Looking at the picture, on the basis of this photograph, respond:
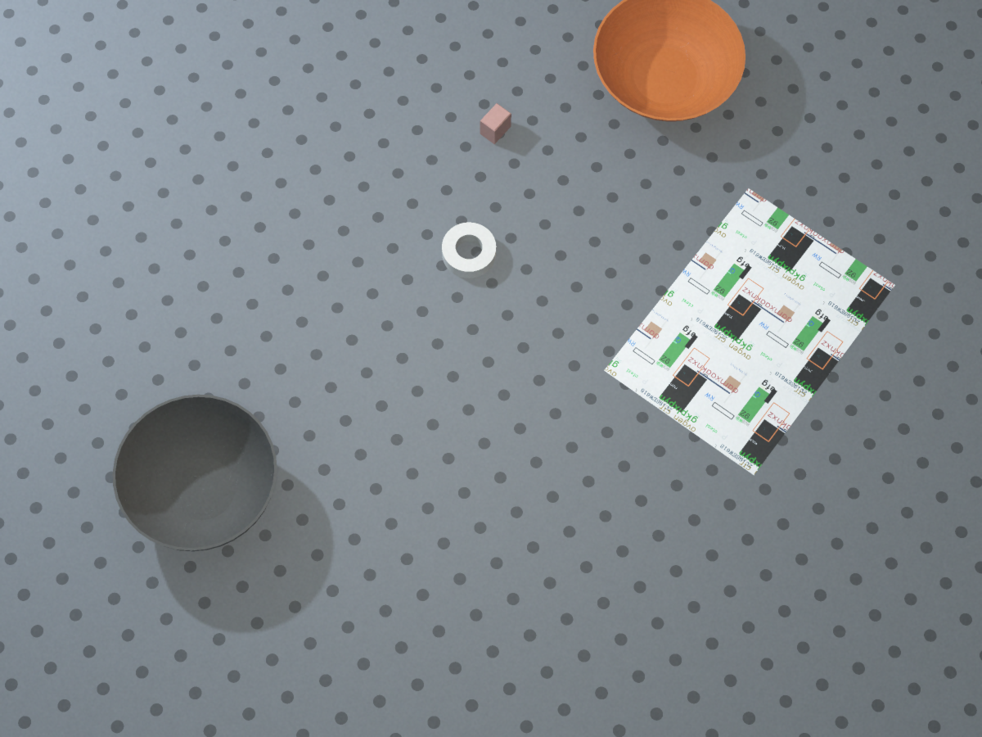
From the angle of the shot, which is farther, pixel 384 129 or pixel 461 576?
pixel 384 129

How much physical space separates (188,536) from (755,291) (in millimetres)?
716

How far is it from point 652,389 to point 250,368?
46.6cm

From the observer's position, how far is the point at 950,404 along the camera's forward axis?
6.976 ft

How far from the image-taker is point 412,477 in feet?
6.853

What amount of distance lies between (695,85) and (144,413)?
78.5 cm

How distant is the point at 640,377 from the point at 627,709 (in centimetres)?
38.6

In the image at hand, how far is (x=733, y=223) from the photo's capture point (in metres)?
2.208

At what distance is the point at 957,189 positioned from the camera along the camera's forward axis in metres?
2.228

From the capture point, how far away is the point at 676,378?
2135 mm

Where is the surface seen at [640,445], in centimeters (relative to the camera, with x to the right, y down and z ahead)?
(17.0, 8.8, 210.5)

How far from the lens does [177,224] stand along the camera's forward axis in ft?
7.225

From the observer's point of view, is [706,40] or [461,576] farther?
[706,40]

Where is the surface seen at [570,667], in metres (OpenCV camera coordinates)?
(0.087, 0.326, 2.011)

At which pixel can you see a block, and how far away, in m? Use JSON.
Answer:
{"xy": [495, 124], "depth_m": 2.215}

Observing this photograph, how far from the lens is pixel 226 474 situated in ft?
6.838

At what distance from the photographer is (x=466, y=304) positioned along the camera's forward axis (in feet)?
7.111
